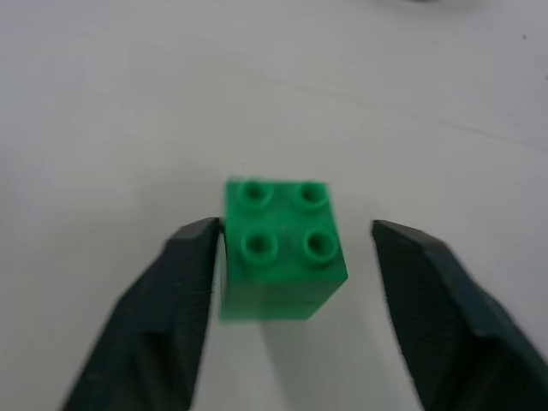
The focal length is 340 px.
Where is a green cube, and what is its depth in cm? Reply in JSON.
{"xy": [282, 247], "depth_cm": 8.9}
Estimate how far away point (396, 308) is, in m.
0.089
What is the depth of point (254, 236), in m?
0.090
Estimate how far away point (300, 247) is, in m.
0.089
